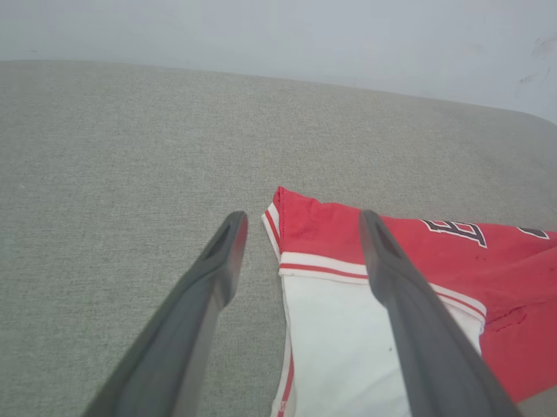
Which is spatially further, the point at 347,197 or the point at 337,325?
the point at 347,197

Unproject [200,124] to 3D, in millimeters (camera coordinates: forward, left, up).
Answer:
(334, 88, 97)

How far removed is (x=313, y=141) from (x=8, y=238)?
0.285 meters

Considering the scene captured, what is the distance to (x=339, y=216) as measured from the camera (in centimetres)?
25.5

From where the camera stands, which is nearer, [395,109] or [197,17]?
[395,109]

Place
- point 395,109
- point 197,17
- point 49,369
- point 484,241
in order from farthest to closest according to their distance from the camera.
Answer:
point 197,17, point 395,109, point 484,241, point 49,369

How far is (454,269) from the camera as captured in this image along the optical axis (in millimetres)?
244

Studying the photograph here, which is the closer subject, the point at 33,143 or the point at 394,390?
the point at 394,390

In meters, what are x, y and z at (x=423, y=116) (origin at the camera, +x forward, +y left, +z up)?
(0.426, -0.232, 0.149)

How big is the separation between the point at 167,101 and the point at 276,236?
23.8cm

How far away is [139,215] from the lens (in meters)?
0.247

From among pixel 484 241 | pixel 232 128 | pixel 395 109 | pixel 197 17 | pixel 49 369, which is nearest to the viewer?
pixel 49 369

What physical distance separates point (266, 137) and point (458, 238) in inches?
9.15

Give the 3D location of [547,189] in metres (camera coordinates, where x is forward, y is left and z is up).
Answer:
(0.345, -0.373, 0.026)

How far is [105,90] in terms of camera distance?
36.5 centimetres

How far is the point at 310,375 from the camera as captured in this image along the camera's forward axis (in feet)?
0.615

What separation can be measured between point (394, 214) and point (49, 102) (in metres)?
0.398

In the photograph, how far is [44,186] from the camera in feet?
0.846

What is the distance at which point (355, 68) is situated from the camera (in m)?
0.617

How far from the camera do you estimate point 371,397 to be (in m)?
0.180

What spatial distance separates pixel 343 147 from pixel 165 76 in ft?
0.881

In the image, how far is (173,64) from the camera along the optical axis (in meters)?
0.588

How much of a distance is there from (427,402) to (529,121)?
674 millimetres
